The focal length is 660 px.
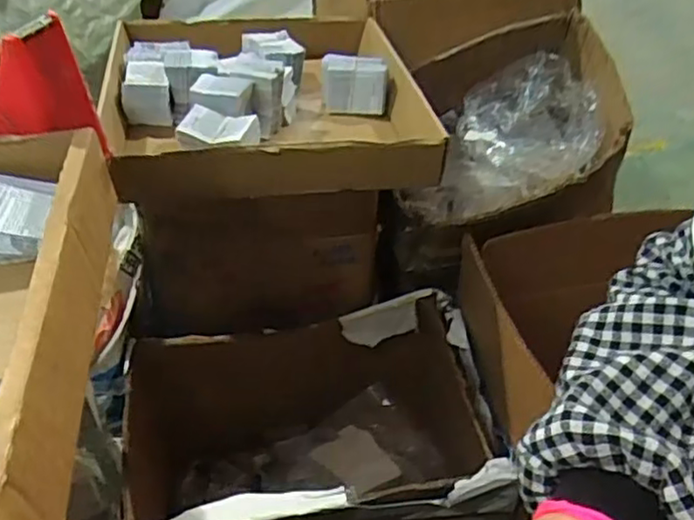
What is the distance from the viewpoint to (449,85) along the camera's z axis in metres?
0.996

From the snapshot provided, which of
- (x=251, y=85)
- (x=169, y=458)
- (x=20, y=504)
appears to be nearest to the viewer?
(x=20, y=504)

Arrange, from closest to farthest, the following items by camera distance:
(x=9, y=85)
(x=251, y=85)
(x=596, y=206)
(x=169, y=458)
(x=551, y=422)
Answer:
(x=551, y=422)
(x=9, y=85)
(x=251, y=85)
(x=596, y=206)
(x=169, y=458)

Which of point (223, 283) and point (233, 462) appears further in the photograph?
point (233, 462)

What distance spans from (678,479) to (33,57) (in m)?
0.396

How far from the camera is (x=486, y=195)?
2.853ft

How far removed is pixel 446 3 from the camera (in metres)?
0.989

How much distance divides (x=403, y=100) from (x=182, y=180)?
0.324 metres

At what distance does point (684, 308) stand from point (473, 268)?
1.845 ft

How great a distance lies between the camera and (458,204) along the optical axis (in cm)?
92.3

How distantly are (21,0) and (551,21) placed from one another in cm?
91.3

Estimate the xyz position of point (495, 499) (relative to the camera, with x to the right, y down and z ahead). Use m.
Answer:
(0.166, 0.268, 0.735)

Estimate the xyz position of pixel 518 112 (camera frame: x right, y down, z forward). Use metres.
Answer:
(0.229, -0.197, 0.915)

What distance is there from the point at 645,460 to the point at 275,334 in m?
0.646

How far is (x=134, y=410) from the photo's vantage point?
901mm

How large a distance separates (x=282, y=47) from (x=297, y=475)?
0.616 meters

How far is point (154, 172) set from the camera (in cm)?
65.9

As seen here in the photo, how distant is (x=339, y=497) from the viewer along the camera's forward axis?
68.4cm

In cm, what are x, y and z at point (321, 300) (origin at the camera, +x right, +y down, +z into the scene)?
(-3.7, 5.9, 94.2)

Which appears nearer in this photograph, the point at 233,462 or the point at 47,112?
the point at 47,112

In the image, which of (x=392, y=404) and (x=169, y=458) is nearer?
(x=392, y=404)

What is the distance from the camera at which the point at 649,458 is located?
25.4 cm

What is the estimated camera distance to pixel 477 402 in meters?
0.824
